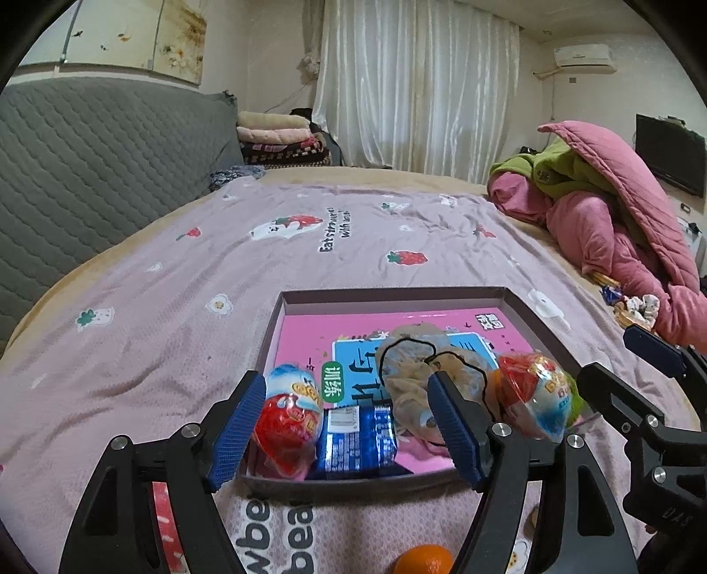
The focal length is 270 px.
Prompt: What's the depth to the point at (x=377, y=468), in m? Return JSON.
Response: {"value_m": 0.144}

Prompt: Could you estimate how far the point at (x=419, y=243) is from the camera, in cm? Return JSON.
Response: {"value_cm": 53.3}

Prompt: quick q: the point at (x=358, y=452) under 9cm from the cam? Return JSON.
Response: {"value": false}

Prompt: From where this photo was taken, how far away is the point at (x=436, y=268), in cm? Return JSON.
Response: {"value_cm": 44.8}

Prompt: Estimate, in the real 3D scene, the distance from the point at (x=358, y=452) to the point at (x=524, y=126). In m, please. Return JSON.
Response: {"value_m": 3.542}

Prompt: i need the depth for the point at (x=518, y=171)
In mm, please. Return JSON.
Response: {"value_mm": 807}

